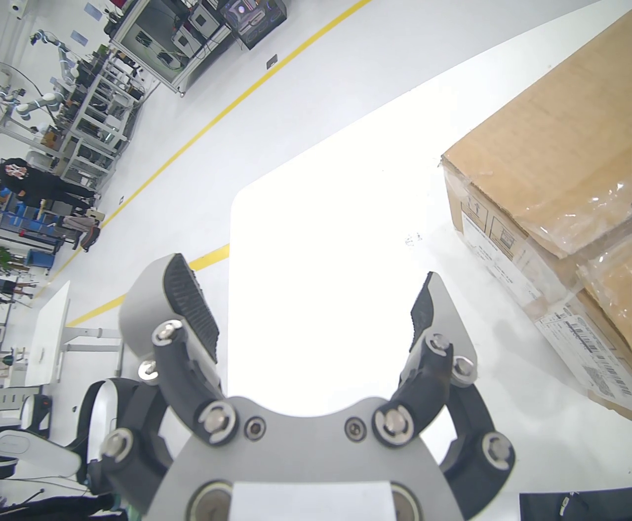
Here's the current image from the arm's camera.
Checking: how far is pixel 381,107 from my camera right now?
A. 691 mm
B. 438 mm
B
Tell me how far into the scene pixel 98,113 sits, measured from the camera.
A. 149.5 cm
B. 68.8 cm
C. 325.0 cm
C
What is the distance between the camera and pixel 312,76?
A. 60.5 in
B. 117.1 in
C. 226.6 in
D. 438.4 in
A
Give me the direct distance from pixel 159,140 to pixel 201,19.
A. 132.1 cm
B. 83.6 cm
A
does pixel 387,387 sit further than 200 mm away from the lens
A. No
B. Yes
B
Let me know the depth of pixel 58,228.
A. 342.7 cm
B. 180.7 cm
A
